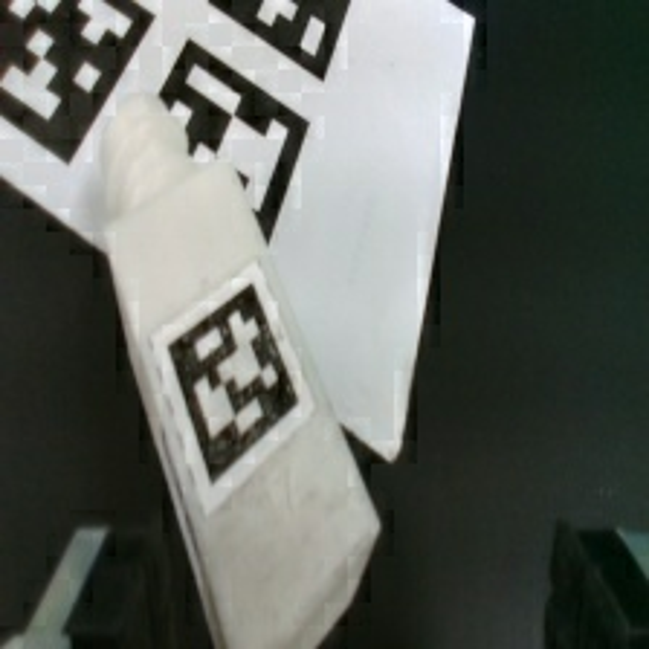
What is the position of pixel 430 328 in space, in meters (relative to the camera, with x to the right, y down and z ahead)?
(0.032, 0.002, 0.145)

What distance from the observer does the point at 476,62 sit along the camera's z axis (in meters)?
0.194

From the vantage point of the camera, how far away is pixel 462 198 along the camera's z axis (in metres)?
0.166

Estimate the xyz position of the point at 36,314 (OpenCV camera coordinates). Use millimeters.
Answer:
(-80, -1, 125)

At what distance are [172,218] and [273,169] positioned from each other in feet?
0.181

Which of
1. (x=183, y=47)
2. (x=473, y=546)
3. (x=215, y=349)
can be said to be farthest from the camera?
(x=183, y=47)

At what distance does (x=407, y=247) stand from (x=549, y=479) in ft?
0.193

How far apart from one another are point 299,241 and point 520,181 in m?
0.088

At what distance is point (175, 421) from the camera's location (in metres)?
0.091

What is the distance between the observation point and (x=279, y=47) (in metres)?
0.176

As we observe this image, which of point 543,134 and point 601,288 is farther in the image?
point 543,134

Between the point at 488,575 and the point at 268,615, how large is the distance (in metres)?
0.068

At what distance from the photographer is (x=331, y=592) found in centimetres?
8.7

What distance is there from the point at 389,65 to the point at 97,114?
10.7 centimetres

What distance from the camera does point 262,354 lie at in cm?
9.9

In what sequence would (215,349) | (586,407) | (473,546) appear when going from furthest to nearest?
(586,407), (473,546), (215,349)

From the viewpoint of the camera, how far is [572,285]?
162mm

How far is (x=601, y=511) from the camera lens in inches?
5.29

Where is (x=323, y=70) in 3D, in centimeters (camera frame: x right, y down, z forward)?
(-0.2, -5.4, 17.6)

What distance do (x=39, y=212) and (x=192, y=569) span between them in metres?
0.077

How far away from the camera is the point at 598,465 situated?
0.140 meters

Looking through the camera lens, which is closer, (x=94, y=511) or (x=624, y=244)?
(x=94, y=511)

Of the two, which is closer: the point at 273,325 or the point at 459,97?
the point at 273,325
